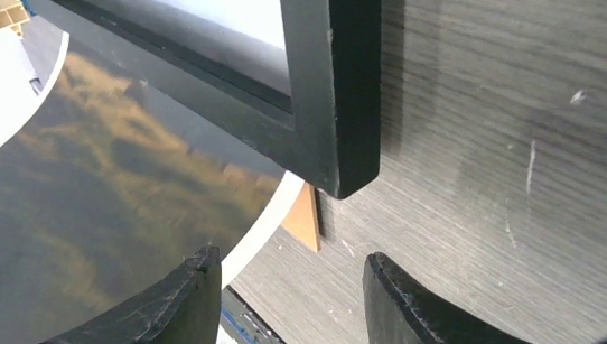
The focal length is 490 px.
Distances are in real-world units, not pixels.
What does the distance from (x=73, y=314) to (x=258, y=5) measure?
173 mm

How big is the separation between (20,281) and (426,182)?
232mm

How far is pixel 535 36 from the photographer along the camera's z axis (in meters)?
0.11

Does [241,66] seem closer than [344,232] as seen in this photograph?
Yes

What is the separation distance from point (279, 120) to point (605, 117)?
0.323 feet

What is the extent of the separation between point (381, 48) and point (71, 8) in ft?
0.78

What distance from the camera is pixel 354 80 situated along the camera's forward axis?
0.14 m

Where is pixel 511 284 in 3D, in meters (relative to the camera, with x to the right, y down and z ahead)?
(0.068, 0.037, 0.156)

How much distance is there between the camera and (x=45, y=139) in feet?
1.10

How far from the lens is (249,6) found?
184mm

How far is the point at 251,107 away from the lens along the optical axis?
181mm

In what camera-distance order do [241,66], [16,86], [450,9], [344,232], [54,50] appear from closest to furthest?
1. [450,9]
2. [241,66]
3. [344,232]
4. [54,50]
5. [16,86]

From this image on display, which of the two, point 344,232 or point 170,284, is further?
point 344,232

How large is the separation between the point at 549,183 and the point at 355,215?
9.5 cm

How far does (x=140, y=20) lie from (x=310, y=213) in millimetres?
143

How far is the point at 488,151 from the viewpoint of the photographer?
0.14 m

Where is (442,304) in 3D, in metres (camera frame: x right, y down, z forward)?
(0.029, 0.027, 0.098)

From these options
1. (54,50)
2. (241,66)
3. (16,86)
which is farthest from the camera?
(16,86)

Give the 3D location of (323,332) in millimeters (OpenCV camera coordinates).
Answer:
(13, 105, 310)

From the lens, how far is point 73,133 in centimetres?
32.3

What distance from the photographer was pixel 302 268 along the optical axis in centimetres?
28.5

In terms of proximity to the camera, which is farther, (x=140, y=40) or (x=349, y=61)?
(x=140, y=40)

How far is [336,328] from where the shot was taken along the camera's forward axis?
29.0 cm
